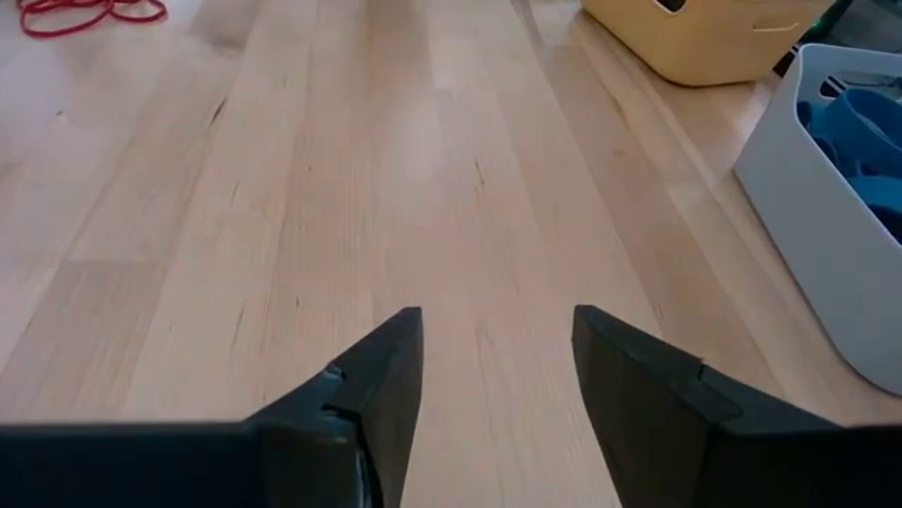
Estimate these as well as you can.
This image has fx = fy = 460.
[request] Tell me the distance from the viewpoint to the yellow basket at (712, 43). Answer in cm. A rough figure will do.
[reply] ~36 centimetres
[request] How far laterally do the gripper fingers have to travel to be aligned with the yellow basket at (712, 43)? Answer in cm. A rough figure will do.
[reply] right 19 centimetres
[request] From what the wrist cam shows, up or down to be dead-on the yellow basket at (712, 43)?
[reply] up
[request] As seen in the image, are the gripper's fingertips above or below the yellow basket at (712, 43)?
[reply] below
